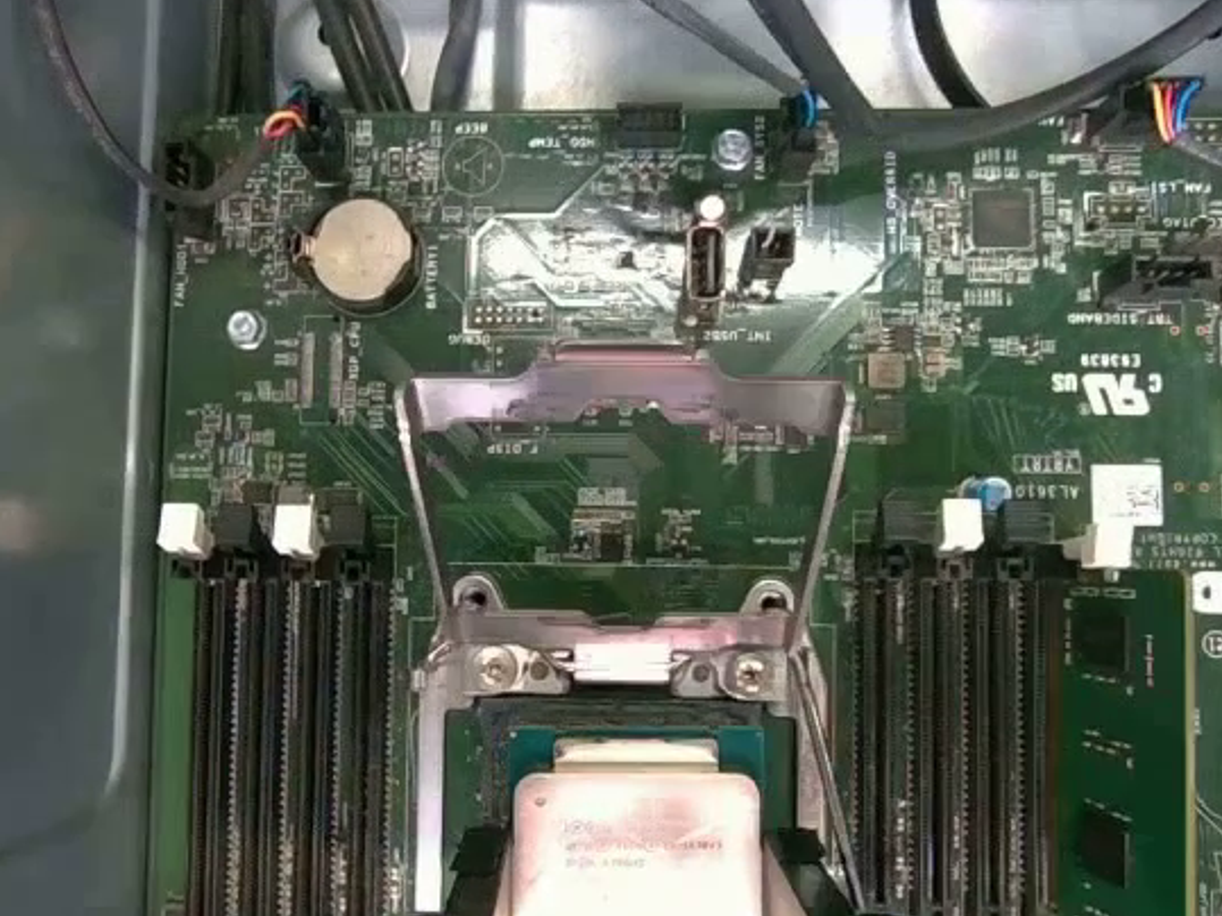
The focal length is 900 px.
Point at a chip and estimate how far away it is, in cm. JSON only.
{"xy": [1003, 214], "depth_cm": 17.1}
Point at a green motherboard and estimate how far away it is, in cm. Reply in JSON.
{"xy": [1062, 316], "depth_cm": 16.9}
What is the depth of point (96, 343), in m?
0.158
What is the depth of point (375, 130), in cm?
17.7
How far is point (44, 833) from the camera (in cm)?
14.5
